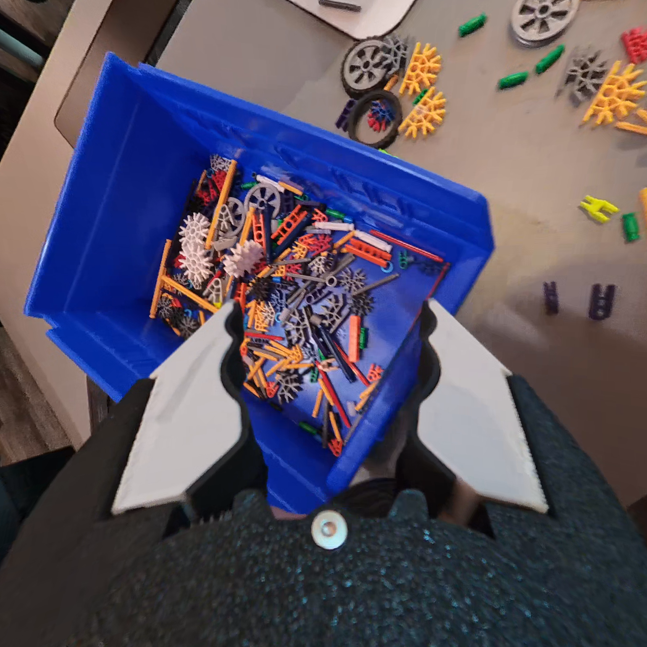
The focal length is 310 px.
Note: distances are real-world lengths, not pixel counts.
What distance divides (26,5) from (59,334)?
250.3 cm

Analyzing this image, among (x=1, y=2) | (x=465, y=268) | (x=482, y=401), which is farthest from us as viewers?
(x=1, y=2)

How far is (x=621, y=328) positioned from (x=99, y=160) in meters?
0.397

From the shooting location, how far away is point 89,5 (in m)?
0.400

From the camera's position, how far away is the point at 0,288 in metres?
0.469

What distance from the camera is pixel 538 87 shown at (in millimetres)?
215

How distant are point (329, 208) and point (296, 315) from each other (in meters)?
0.098

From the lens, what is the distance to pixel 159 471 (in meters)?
0.064

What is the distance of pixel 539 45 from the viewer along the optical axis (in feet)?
0.703

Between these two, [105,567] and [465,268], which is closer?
[105,567]

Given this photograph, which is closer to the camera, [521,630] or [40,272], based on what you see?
[521,630]

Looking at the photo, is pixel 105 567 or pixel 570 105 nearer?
pixel 105 567

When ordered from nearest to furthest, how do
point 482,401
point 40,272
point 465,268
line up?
1. point 482,401
2. point 465,268
3. point 40,272

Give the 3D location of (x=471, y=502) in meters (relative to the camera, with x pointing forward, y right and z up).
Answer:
(0.058, 0.029, -0.035)

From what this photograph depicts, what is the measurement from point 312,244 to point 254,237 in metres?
0.062

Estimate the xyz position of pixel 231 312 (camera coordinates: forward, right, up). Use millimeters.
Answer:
(121, -35, 4)

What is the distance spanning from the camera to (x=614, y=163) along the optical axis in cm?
19.7

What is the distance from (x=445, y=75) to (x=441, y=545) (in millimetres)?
306

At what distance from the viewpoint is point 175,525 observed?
0.187ft

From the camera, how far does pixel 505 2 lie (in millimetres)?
224

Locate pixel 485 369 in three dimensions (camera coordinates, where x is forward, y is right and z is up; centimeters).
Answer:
(8.9, 4.8, -1.4)

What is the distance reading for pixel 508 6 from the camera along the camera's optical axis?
0.223 m

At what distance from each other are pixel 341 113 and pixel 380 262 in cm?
13.9
